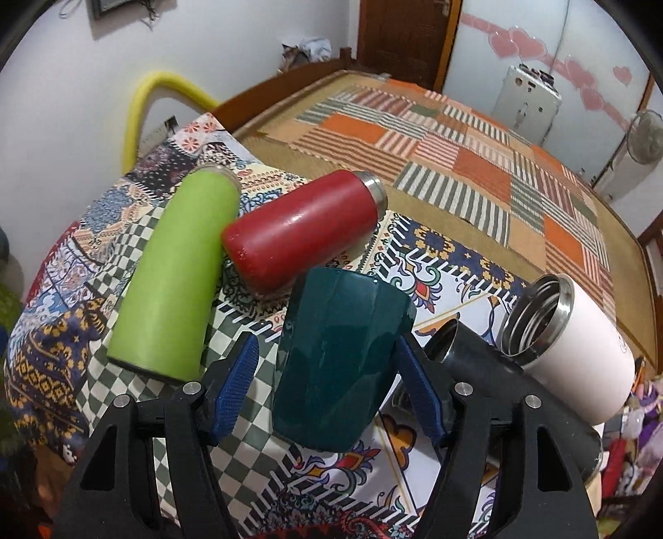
Cutting a strip off one side of this photo to lose the dark teal faceted cup but keep the black bottle seen at <485, 373>, which side should I cut, left or right?
Left
Would the lime green bottle seen at <174, 274> have to shift right in the image to move horizontally toward the red bottle seen at <298, 232>?
Yes
If this photo were flipped vertically, top to bottom, would the lime green bottle seen at <174, 274> be on the right or left side of the dark teal faceted cup?
Left
Which side of the red bottle seen at <298, 232>, left or right in the camera view, faces away from the black bottle seen at <485, 373>?
Left
